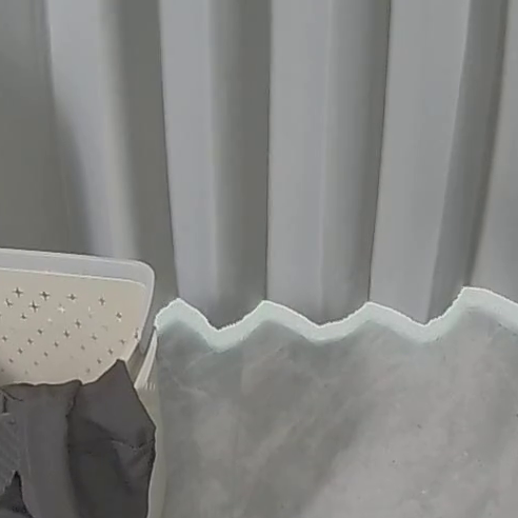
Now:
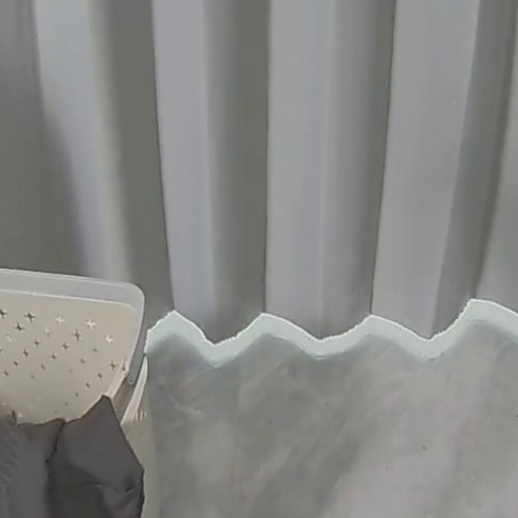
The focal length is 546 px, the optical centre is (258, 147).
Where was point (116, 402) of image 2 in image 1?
[129, 367]
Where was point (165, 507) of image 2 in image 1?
[171, 481]
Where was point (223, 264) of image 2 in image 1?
[226, 251]
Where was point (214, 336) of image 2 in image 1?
[217, 322]
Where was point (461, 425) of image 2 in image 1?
[455, 406]
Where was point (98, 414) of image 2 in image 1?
[113, 376]
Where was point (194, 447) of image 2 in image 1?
[198, 425]
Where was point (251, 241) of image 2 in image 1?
[253, 229]
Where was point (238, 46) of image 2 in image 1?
[241, 42]
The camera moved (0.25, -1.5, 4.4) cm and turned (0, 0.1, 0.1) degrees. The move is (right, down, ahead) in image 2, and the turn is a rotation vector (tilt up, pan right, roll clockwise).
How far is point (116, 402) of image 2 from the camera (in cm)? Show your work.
In image 1: (129, 367)
Lens distortion: too large to triangulate
Estimated depth ≈ 43.8 cm
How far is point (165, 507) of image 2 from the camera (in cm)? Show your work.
In image 1: (171, 481)
Lens distortion: too large to triangulate
Estimated depth ≈ 67.2 cm
